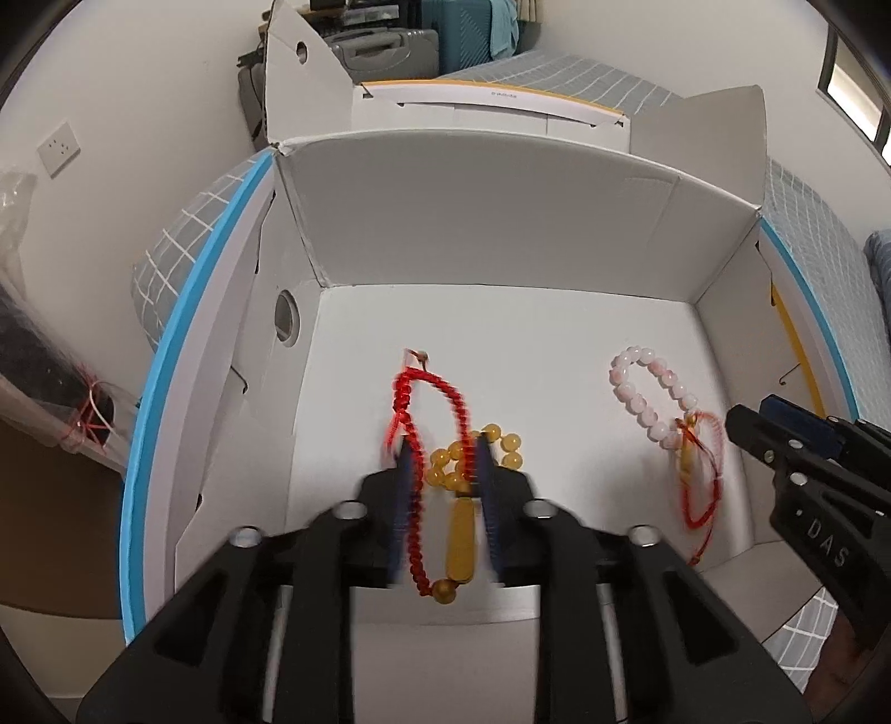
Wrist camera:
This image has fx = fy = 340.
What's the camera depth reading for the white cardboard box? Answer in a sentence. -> The camera sees the white cardboard box at a depth of 211 millimetres.
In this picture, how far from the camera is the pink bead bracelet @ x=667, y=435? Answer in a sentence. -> From where the picture was taken, the pink bead bracelet @ x=667, y=435 is about 192 millimetres away.
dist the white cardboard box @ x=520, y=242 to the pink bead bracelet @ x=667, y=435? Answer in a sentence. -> The Euclidean distance from the white cardboard box @ x=520, y=242 to the pink bead bracelet @ x=667, y=435 measures 164 millimetres.
